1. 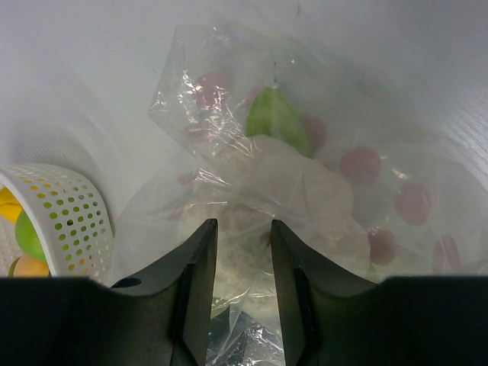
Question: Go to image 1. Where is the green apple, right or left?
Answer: Left.

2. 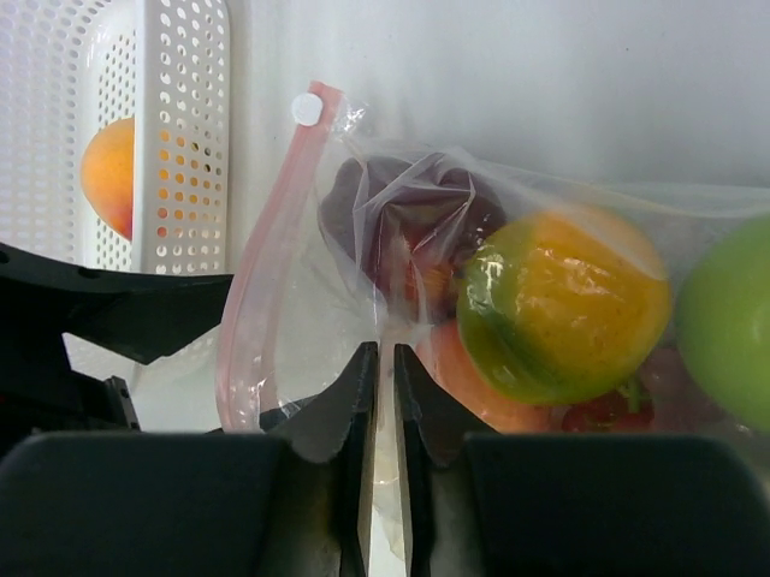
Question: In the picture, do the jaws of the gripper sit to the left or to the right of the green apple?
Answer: Left.

